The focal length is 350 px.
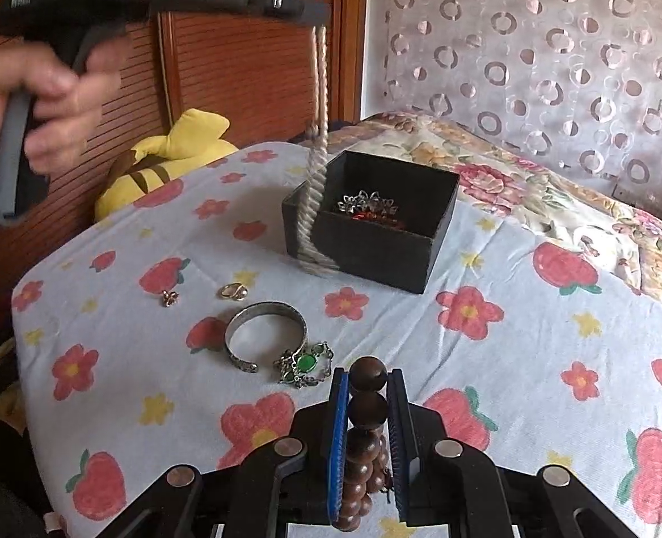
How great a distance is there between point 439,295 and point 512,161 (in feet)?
3.81

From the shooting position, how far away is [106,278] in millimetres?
309

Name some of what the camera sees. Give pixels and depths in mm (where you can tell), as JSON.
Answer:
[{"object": "yellow plush toy", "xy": [165, 161], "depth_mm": 737}, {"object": "dark brown wooden bead strand", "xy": [367, 411]}, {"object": "black box", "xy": [370, 246], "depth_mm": 270}, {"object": "pearl necklace", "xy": [316, 184]}, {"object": "small charm", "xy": [169, 299], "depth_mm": 279}, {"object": "flowered bedsheet", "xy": [540, 343], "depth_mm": 233}]

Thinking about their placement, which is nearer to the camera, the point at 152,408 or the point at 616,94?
the point at 152,408

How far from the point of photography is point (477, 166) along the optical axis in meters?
1.11

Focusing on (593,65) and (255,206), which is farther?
(593,65)

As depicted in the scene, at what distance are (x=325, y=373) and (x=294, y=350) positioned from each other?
2.9 centimetres

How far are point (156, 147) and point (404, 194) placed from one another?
1.996ft

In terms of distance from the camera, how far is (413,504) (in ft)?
0.20

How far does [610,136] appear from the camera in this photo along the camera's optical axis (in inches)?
52.93

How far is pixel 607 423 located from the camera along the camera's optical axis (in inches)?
6.77

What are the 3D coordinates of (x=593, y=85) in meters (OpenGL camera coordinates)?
(1.340, 1.019, -1.271)

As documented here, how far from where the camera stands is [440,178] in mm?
328

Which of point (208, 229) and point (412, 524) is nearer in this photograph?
point (412, 524)

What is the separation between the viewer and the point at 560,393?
0.20m

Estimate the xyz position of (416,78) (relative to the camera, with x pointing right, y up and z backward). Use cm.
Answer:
(51.1, 123.5, -195.9)

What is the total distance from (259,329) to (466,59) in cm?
209.0

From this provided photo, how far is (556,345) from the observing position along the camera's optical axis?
229 mm
